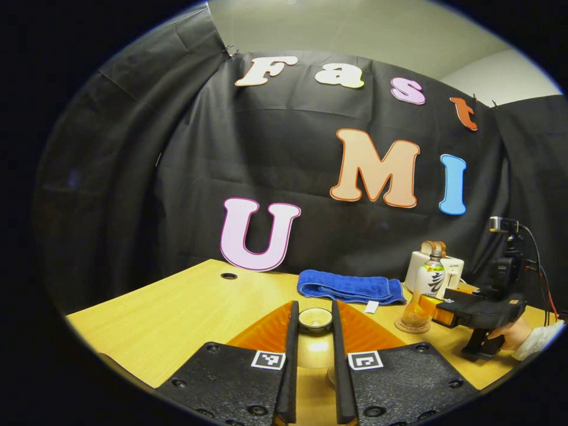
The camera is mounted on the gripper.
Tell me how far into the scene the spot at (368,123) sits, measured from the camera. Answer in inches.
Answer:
25.7 in
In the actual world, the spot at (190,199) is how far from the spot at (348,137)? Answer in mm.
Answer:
666 mm
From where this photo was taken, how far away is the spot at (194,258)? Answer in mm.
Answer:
714 mm
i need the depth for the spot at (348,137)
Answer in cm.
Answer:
65.2 cm
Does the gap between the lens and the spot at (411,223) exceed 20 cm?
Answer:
yes
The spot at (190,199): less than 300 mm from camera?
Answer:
no
